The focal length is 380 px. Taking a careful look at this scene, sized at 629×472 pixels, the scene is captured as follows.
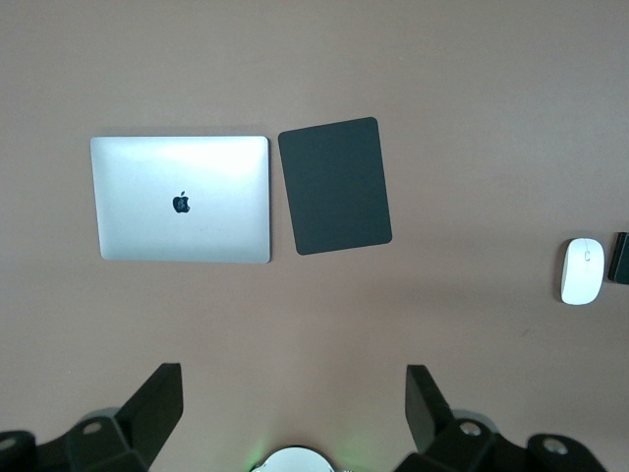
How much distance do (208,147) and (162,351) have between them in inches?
15.06

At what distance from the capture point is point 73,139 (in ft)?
2.120

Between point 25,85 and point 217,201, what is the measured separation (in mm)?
378

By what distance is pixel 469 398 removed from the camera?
27.06 inches

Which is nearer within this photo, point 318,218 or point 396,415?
point 318,218

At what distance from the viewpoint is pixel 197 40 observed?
609mm

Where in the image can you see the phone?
(621, 258)

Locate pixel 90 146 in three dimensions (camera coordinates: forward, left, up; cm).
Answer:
(64.3, 38.6, 16.0)

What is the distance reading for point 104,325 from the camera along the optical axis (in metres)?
0.701

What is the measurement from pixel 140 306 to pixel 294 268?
0.293 meters

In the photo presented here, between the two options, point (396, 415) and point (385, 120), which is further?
point (396, 415)

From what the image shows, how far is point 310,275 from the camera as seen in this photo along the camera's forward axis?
664 millimetres

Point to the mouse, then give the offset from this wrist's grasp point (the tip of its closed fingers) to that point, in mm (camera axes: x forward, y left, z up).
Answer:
(582, 271), offset (450, -441, 11)

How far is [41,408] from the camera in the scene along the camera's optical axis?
0.738 metres

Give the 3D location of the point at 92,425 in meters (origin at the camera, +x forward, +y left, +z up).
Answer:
(0.104, 0.062, -0.051)

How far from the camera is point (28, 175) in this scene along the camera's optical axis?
2.170ft

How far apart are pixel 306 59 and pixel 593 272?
0.578 m

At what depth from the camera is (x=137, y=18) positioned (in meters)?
0.608
